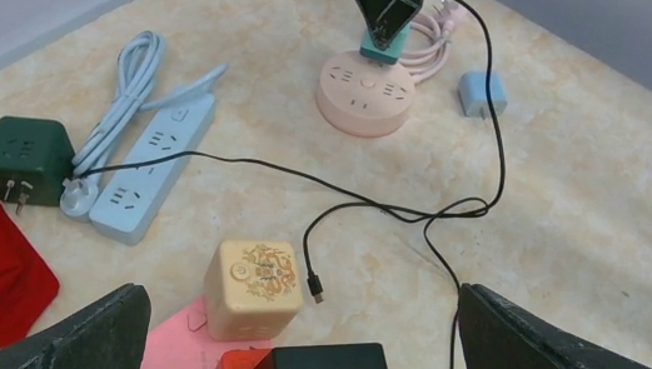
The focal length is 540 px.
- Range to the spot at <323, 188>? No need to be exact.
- Approx. 529 millimetres.
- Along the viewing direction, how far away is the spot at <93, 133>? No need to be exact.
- Approx. 479 millimetres.
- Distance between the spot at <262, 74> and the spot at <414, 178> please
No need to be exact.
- Approx. 206 millimetres.
